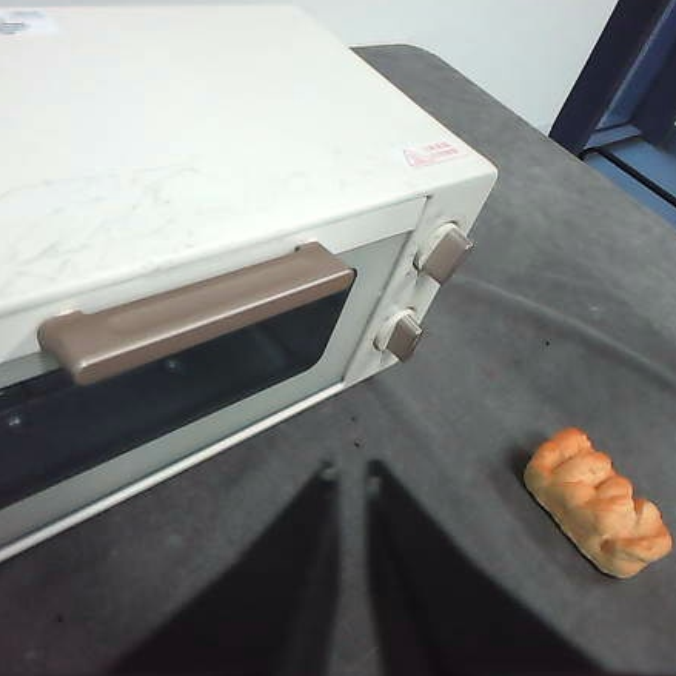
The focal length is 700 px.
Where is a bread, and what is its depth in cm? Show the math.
Pixel: (596, 502)
Opposite edges: (567, 535), (626, 478)
Apparent size = √((626 − 567)² + (535 − 478)²) = 82 px
Real size ≈ 5.7 cm
Depth = focal length × real size / apparent size = 700 × 5.7 / 82 = 48.7 cm
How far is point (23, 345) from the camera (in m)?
0.254
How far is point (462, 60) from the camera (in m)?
1.267
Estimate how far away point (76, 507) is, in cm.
36.6
